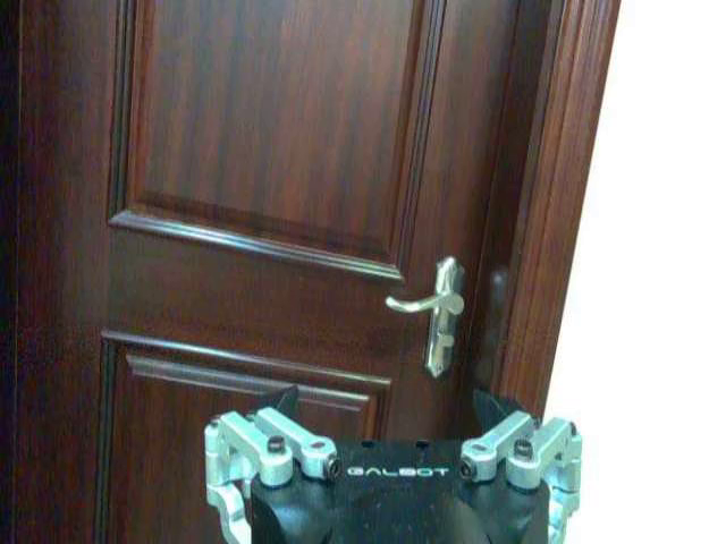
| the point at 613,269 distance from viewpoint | 480 mm |
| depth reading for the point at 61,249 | 498 mm |
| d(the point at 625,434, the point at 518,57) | 415 mm |
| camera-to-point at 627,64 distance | 456 mm |
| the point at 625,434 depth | 507 mm |
